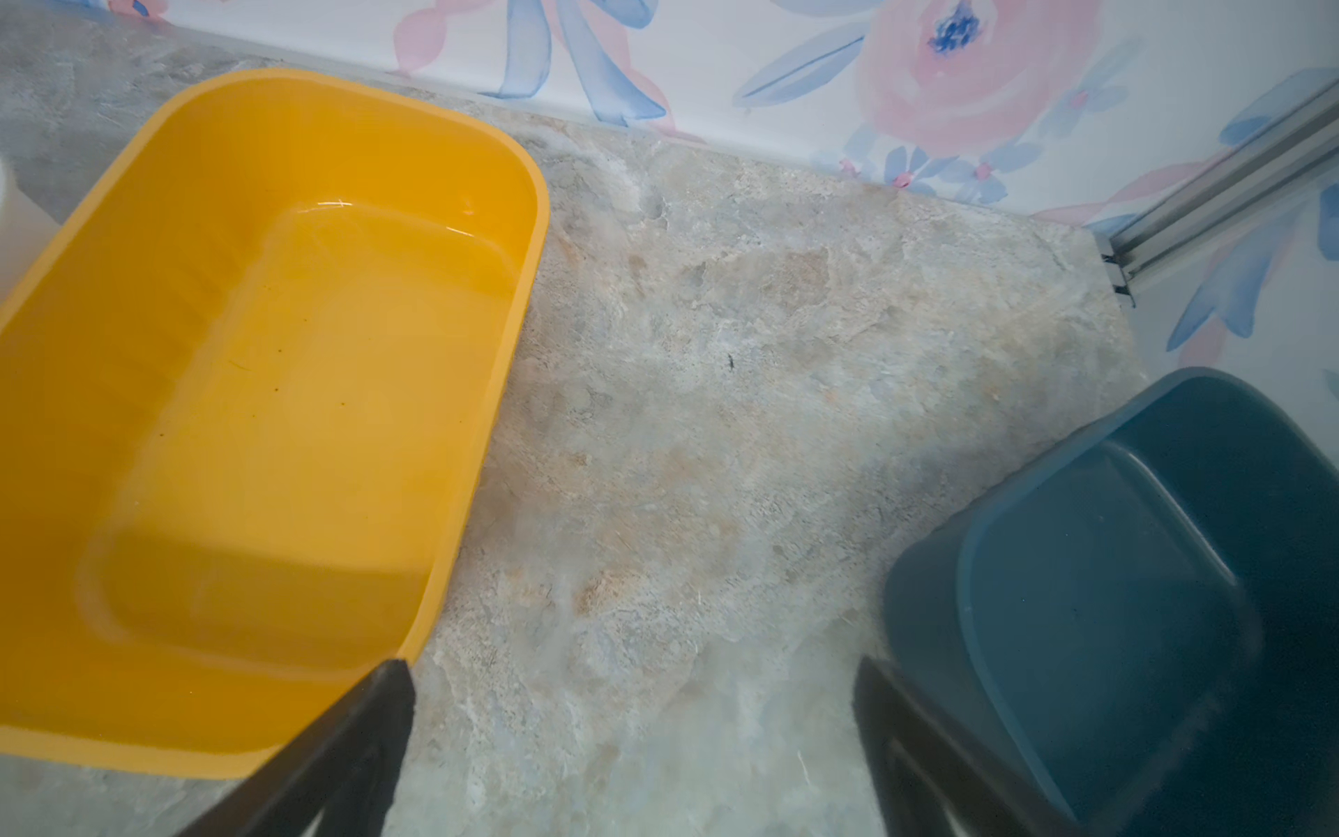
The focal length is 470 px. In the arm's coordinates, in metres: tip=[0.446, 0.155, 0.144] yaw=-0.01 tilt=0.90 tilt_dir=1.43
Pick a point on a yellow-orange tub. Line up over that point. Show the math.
Yellow-orange tub: pixel (262, 318)
Going straight down, the gripper lands at: (585, 665)
Gap right in the picture ~ -0.164 m
Gap up in the picture ~ 0.145 m
Picture right, in the arm's axes = (cos(yaw), sin(yaw)) = (cos(-0.01), sin(-0.01)) = (1.000, -0.010)
Picture up, in the arm's axes = (-sin(yaw), cos(yaw)) = (0.010, 1.000)
Move = gap right * picture right + gap up * picture up = -0.164 * (1.000, -0.010) + 0.145 * (0.010, 1.000) = (-0.163, 0.147) m
Goal = tip + move = (0.446, 0.155) + (-0.163, 0.147) = (0.283, 0.302) m
Distance to move = sqrt((-0.163)**2 + 0.147**2) = 0.219 m
Already lined up (within 0.02 m)? 0.219 >= 0.02, so no
